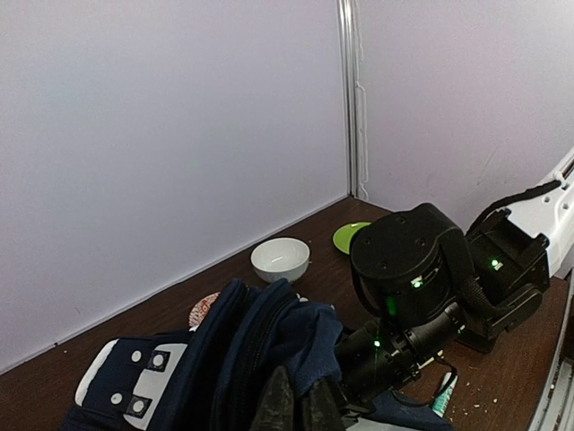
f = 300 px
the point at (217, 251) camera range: 29.1 inches
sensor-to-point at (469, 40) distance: 21.2 inches
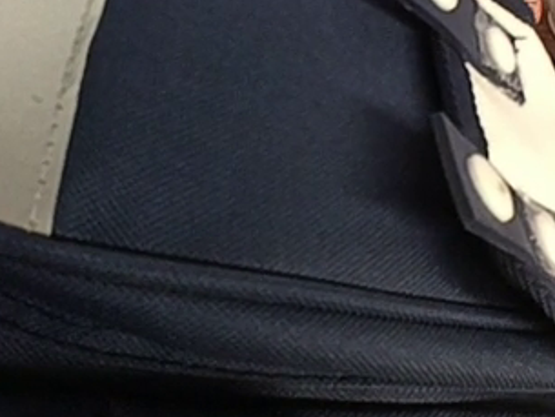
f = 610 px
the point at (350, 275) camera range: 4.0 inches
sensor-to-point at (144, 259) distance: 3.3 inches
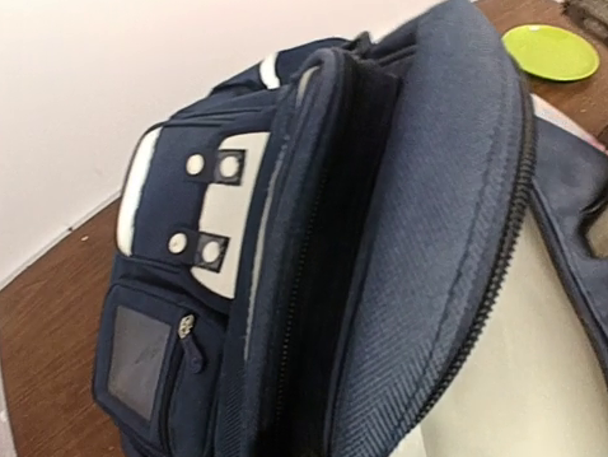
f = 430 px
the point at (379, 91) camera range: 4.2 inches
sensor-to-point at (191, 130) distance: 6.9 inches
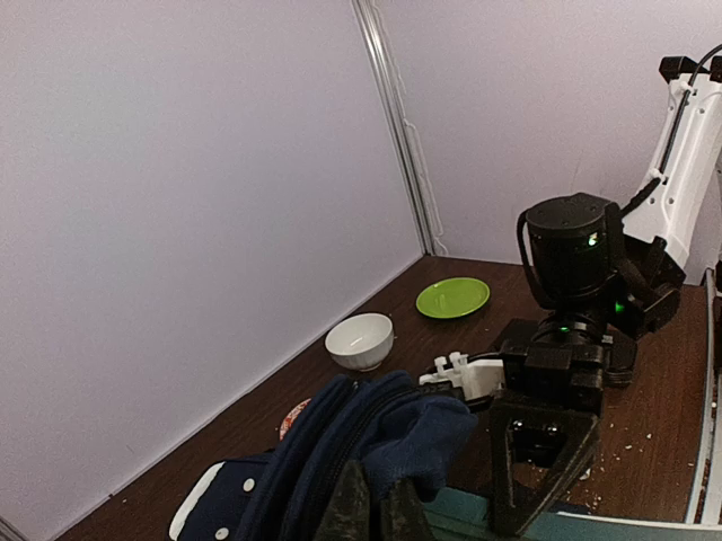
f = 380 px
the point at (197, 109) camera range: 22.8 inches
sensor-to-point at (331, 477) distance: 4.3 inches
